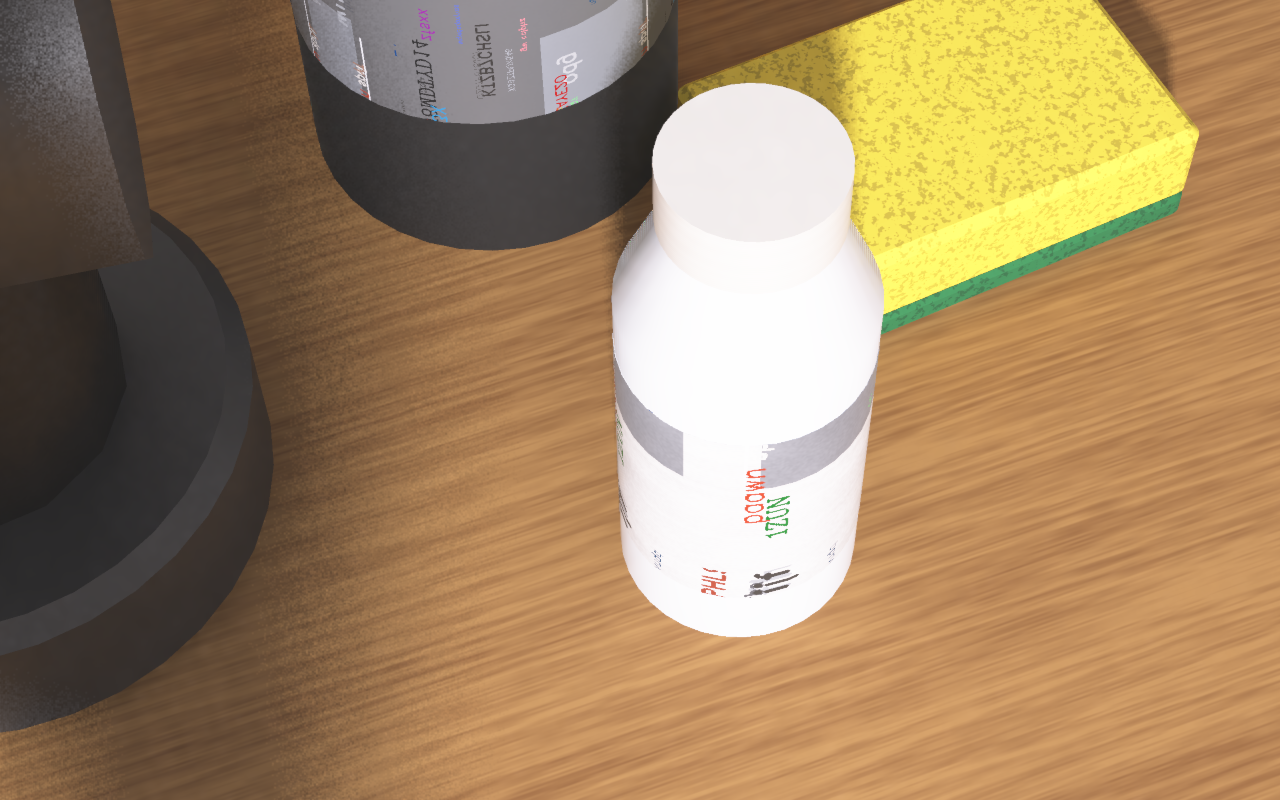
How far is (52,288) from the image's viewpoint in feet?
1.269

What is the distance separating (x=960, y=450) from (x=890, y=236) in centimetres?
4.3

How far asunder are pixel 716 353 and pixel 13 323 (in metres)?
0.110

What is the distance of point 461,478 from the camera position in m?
0.460

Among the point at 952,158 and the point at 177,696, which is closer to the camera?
the point at 177,696

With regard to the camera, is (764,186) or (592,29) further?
(592,29)

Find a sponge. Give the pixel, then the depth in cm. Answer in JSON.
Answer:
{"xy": [986, 137], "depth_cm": 47.0}

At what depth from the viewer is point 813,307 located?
1.210ft

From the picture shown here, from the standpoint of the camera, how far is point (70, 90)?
0.324 metres

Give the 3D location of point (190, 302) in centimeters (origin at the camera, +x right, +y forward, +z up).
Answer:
(-8.1, 44.0, 1.8)

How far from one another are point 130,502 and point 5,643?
0.104 ft

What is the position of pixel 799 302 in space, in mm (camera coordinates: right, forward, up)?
(24, 367, 15)

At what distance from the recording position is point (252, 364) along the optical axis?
44.0 cm

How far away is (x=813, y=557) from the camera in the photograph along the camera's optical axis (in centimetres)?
42.4

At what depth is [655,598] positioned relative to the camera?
1.450ft

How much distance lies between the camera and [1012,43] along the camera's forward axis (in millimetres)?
483

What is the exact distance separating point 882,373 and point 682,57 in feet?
0.293
